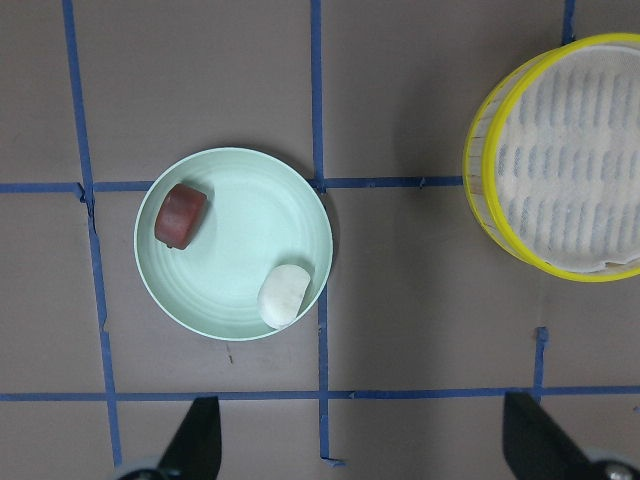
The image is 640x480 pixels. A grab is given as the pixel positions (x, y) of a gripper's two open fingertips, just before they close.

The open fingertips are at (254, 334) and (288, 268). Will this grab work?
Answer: No

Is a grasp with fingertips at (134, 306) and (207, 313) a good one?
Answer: No

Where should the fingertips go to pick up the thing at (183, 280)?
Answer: [[158, 167], [214, 222]]

